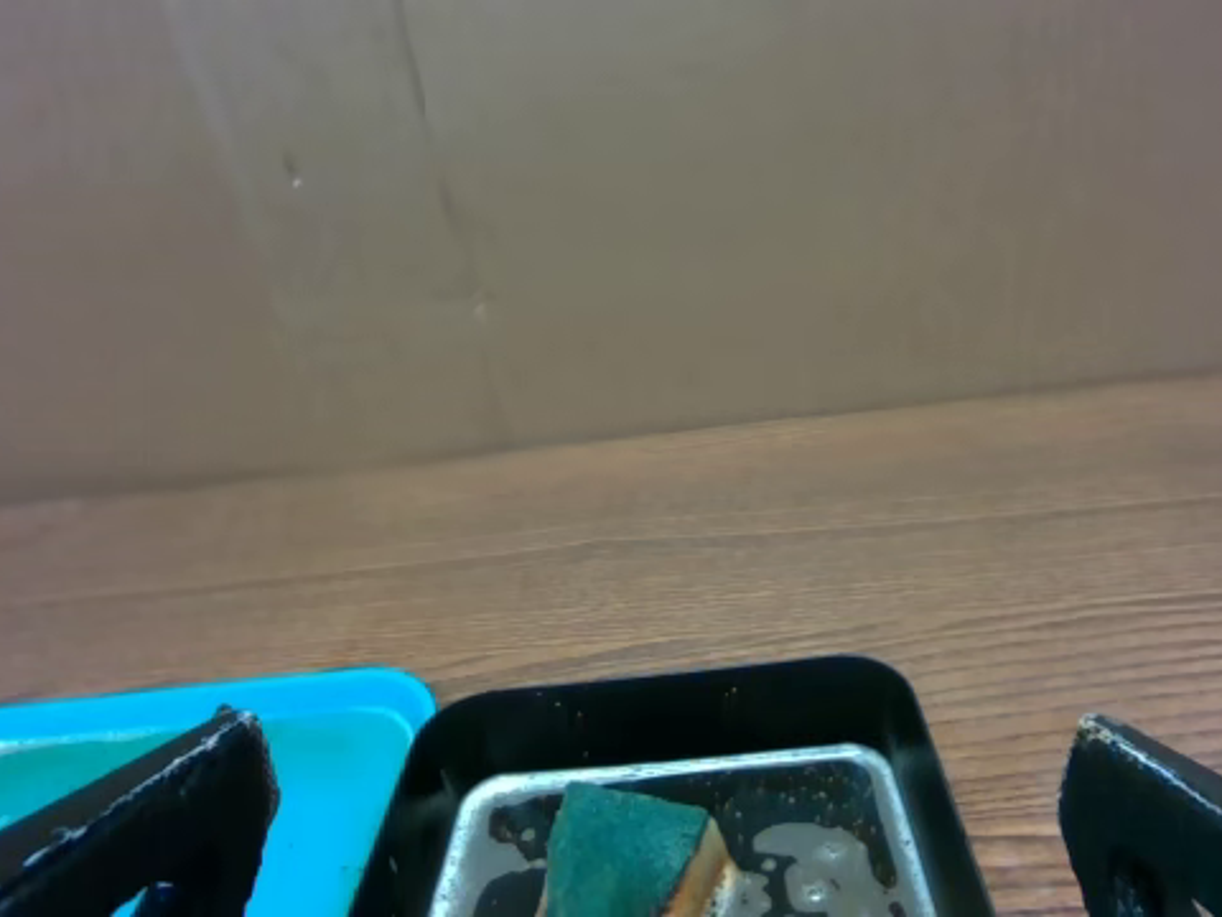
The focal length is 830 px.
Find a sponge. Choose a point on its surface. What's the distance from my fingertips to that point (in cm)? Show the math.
Where the fingertips would meet: at (660, 758), depth ≈ 9.5 cm
Sponge: at (637, 864), depth ≈ 25.9 cm
Forward = object depth - fingertip depth = 25.9 - 9.5 = 16.4 cm
Right of the fingertips ≈ -0.8 cm
Down from the fingertips ≈ 9.4 cm
Distance = √(forward² + right² + down²) = √(16.4² + (-0.8)² + 9.4²) = 18.9 cm
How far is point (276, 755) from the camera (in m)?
0.37
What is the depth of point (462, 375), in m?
0.63
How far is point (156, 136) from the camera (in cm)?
55.5
